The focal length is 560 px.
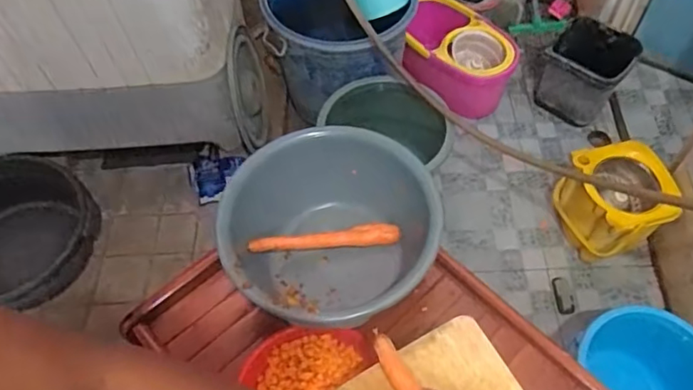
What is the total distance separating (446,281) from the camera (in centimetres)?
87.3

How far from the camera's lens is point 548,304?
1.442 m

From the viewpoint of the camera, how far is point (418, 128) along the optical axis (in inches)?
57.02

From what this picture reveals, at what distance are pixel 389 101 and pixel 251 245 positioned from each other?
0.753 m

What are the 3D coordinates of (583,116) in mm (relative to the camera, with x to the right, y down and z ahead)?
(786, -258, 1758)

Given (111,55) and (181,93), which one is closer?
(111,55)

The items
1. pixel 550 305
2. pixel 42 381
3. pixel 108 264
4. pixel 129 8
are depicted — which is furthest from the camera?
pixel 108 264

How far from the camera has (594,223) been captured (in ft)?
4.521

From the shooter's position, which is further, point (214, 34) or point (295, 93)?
point (295, 93)

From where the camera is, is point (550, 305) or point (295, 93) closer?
point (550, 305)

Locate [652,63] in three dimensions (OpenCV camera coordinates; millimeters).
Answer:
(1062, -456, 1816)

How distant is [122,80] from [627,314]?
122.4cm

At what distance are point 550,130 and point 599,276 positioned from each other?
0.532 m

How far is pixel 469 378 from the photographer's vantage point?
592mm

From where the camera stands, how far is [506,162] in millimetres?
1709

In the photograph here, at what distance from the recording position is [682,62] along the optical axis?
5.719 ft

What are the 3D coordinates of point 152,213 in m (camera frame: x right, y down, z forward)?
(-0.542, 0.052, 1.657)

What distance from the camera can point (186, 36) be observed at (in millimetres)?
1253

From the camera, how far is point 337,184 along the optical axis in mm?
924

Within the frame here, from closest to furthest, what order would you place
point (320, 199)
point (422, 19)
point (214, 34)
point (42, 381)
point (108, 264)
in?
point (42, 381), point (320, 199), point (214, 34), point (108, 264), point (422, 19)

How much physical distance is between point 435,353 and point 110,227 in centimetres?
126.8

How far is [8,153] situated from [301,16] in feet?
2.741

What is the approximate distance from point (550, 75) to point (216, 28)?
970 mm
